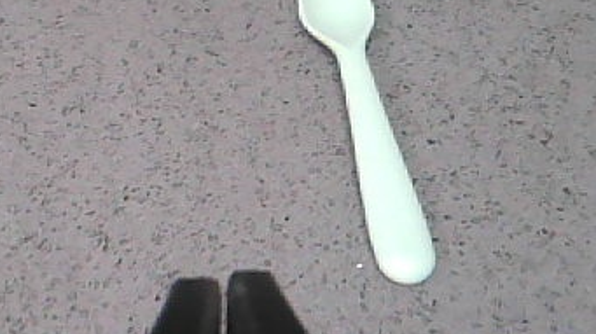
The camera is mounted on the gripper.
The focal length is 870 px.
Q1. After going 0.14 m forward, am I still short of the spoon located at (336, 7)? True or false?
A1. true

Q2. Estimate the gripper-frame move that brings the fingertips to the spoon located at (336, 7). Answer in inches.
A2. right: 2.3 in, down: 1.0 in, forward: 10.8 in

